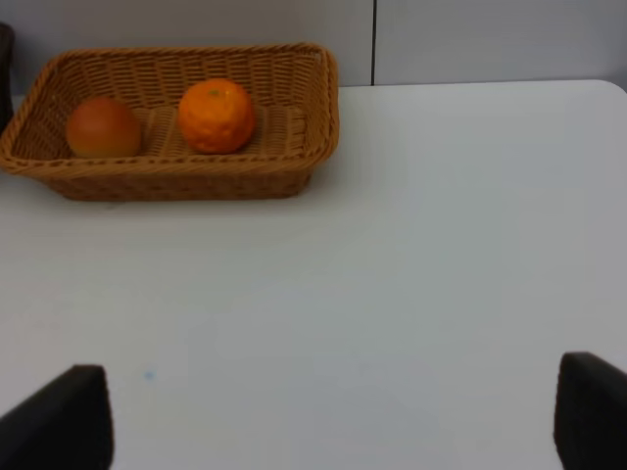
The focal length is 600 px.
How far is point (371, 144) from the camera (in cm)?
60.1
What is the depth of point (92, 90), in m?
0.629
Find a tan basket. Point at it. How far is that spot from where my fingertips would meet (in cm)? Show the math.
Where the fingertips would meet: at (328, 384), depth ~ 12.0 cm
Tan basket: at (293, 172), depth ~ 49.8 cm
Ahead = object depth - fingertip depth = 49.8 - 12.0 = 37.8 cm
Right of the fingertips ~ -2.1 cm
Down from the fingertips ~ -8.3 cm
Straight-line distance = sqrt(ahead**2 + right**2 + down**2) = sqrt(37.8**2 + (-2.1)**2 + (-8.3)**2) = 38.8 cm
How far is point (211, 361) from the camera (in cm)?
43.4
